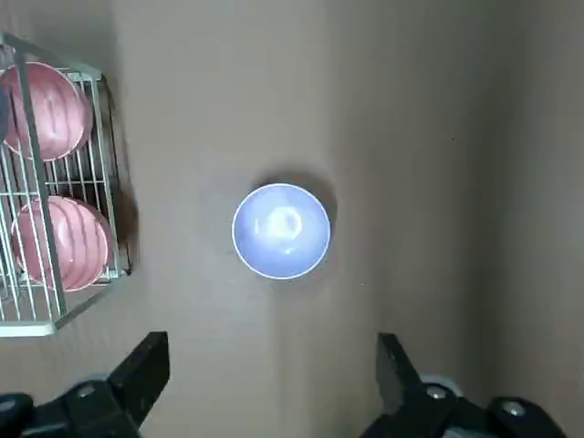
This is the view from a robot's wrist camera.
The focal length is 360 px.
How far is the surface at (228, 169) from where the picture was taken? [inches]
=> 20.5
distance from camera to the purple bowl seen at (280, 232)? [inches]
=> 20.9
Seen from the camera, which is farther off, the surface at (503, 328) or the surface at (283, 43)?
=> surface at (503, 328)
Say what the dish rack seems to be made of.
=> The rack seems to be made of coated metal wire.
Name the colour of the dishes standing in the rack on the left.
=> The dishes in the rack are pink.
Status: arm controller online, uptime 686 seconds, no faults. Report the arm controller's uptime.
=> The arm controller's uptime is 686 seconds.
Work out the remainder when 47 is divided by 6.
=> The remainder is 5.
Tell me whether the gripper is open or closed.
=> The gripper looks open, with its two black fingers set wide apart.
